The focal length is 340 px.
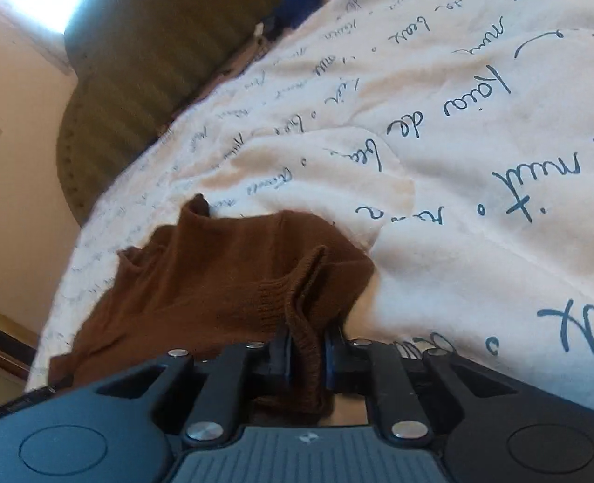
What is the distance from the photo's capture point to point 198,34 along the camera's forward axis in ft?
3.141

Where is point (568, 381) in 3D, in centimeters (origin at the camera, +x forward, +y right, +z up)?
(6.0, 6.5, -3.4)

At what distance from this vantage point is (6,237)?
90.1 cm

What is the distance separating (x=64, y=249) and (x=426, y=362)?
4.116ft

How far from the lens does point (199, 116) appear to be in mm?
403

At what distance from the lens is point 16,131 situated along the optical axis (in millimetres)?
831

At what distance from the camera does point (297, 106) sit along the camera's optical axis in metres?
0.275

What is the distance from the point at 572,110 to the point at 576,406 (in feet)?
0.326

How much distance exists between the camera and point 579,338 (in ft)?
0.201

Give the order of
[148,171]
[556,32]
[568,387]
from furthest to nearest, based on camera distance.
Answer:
1. [148,171]
2. [556,32]
3. [568,387]

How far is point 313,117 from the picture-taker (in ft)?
0.808

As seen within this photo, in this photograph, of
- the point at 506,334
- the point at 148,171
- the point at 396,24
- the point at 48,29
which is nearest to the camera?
the point at 506,334

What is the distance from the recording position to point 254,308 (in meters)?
0.156

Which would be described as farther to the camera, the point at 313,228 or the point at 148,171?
the point at 148,171

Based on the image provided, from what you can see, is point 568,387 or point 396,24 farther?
point 396,24

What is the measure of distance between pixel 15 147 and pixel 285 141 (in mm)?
1129

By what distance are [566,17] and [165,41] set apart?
3.673ft

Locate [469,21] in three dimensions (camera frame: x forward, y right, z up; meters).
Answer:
(0.170, 0.109, 0.141)

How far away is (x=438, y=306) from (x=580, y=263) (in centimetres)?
5.0

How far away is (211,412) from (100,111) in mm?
1139

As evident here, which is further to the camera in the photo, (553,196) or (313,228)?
(313,228)

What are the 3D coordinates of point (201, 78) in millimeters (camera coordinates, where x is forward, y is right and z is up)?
(1020, -311, 531)

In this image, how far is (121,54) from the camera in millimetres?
881
